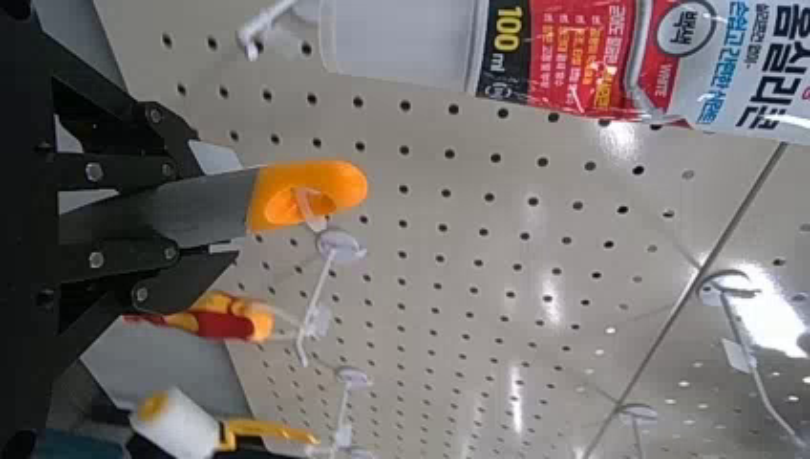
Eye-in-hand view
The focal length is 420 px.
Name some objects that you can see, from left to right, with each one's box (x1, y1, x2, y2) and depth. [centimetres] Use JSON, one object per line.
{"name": "white paint roller", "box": [130, 388, 220, 459], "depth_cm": 36.0}
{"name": "white pegboard hook", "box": [619, 404, 659, 459], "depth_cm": 40.1}
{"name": "white pegboard hook", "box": [697, 270, 808, 449], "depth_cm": 29.5}

